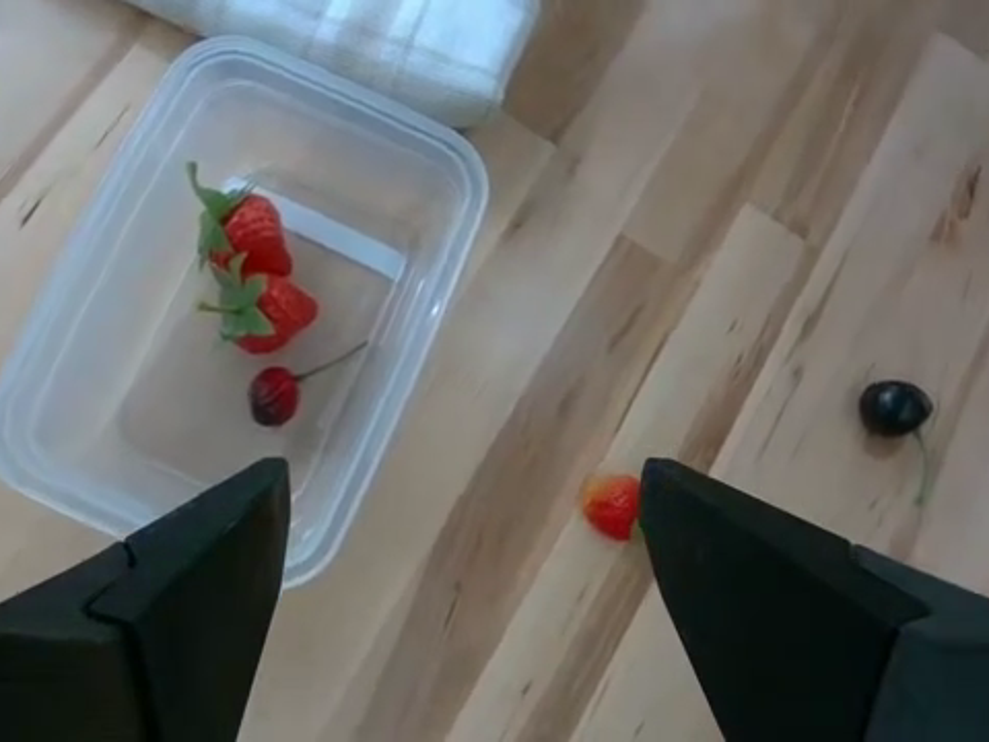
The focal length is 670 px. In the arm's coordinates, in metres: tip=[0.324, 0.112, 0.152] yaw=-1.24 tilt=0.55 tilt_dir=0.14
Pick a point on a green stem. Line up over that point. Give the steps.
Green stem: pixel (361, 347)
Spot straight below the gripper: (398, 499)
Error right in the picture ≈ -0.016 m
Error up in the picture ≈ 0.062 m
Picture right, in the arm's axes = (cos(yaw), sin(yaw)) = (cos(-1.24), sin(-1.24)) = (0.325, -0.946)
Picture up, in the arm's axes = (-sin(yaw), cos(yaw)) = (0.946, 0.325)
Move = error right × picture right + error up × picture up = -0.016 × (0.325, -0.946) + 0.062 × (0.946, 0.325) = (0.053, 0.035) m
Target = tip + move = (0.324, 0.112) + (0.053, 0.035) = (0.377, 0.147) m
Length of the move = √(0.053² + 0.035²) = 0.064 m
Lined up already (within 0.02 m)? 0.064 ≥ 0.02, so no
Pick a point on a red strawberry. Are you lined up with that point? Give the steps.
Red strawberry: pixel (608, 491)
Spot straight below the gripper: (398, 499)
Error right in the picture ≈ 0.084 m
Error up in the picture ≈ 0.003 m
Picture right, in the arm's axes = (cos(yaw), sin(yaw)) = (cos(-1.24), sin(-1.24)) = (0.325, -0.946)
Picture up, in the arm's axes = (-sin(yaw), cos(yaw)) = (0.946, 0.325)
Move = error right × picture right + error up × picture up = 0.084 × (0.325, -0.946) + 0.003 × (0.946, 0.325) = (0.030, -0.078) m
Target = tip + move = (0.324, 0.112) + (0.030, -0.078) = (0.354, 0.034) m
Length of the move = √(0.030² + (-0.078)²) = 0.084 m
Lined up (within 0.02 m)? 0.084 ≥ 0.02, so no
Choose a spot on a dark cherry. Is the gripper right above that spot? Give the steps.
Dark cherry: pixel (897, 405)
Spot straight below the gripper: (398, 499)
Error right in the picture ≈ 0.214 m
Error up in the picture ≈ 0.039 m
Picture right, in the arm's axes = (cos(yaw), sin(yaw)) = (cos(-1.24), sin(-1.24)) = (0.325, -0.946)
Picture up, in the arm's axes = (-sin(yaw), cos(yaw)) = (0.946, 0.325)
Move = error right × picture right + error up × picture up = 0.214 × (0.325, -0.946) + 0.039 × (0.946, 0.325) = (0.106, -0.190) m
Target = tip + move = (0.324, 0.112) + (0.106, -0.190) = (0.430, -0.078) m
Length of the move = √(0.106² + (-0.190)²) = 0.218 m
Lined up (within 0.02 m)? 0.218 ≥ 0.02, so no
